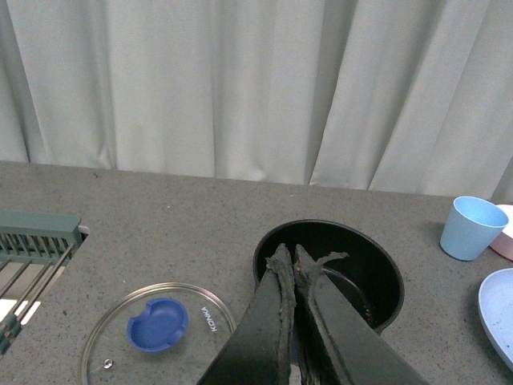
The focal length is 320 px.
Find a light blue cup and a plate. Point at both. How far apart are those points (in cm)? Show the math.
Light blue cup: at (460, 242), depth ≈ 50.0 cm
Plate: at (495, 290), depth ≈ 44.7 cm
Gap across the image ≈ 6.2 cm
Depth gap = 50.0 - 44.7 = 5.3 cm
Distance = √(gap across the image² + depth gap²) = √(6.2² + 5.3²) = 8.2 cm
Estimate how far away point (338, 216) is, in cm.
59.5
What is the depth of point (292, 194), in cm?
64.2
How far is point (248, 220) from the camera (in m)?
0.564
